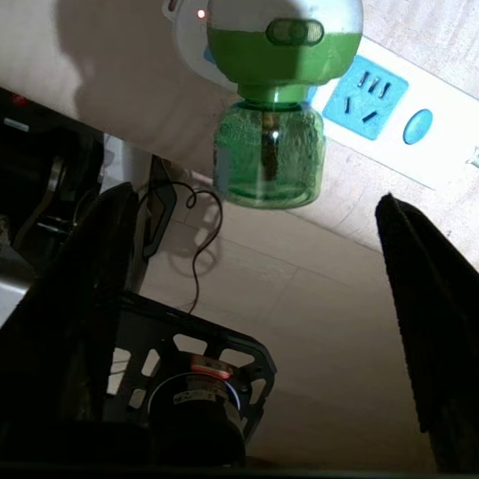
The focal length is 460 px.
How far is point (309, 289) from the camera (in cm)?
132.6
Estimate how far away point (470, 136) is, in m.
0.252
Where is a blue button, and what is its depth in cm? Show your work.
Pixel: (417, 125)
Endpoints: (404, 140), (432, 113)
Apparent span = √((432 - 404)² + (140 - 113)²) = 39 px
Real span ≈ 2.0 cm
Distance from the camera = focal length × real span / apparent span = 460 × 2.0 / 39 = 23.6 cm
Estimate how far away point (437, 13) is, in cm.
25.3
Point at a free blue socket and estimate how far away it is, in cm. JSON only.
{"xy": [365, 97], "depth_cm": 24.4}
